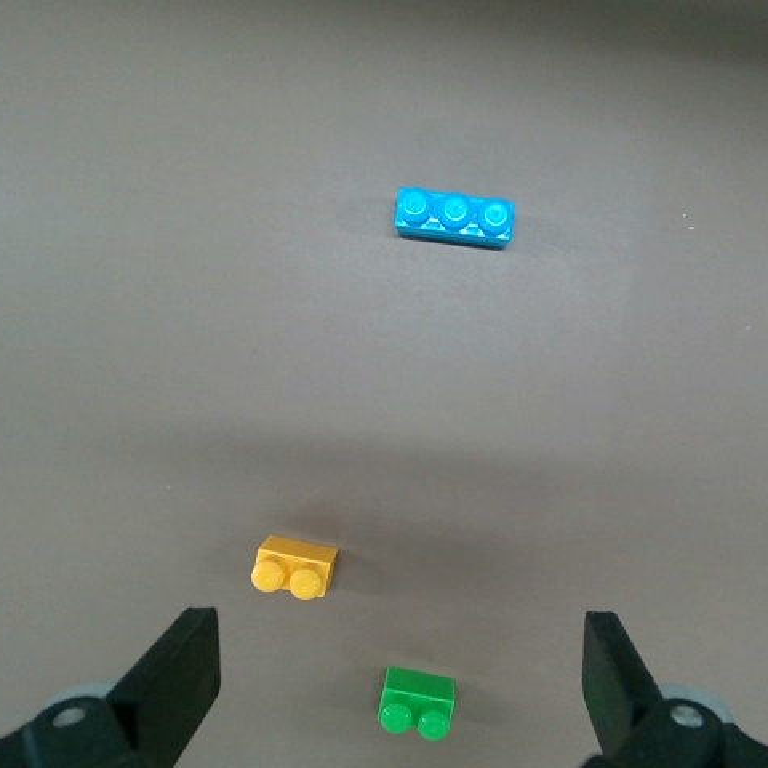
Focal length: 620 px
### How wide should I open the fingers to get around the green brick seen at (418, 701)?
(1) 127 millimeters
(2) 63 millimeters
(2)

### Distance between the green brick seen at (418, 701) and the blue three-stud brick seen at (455, 215) please
(1) 201 millimeters
(2) 829 millimeters
(3) 408 millimeters
(3)

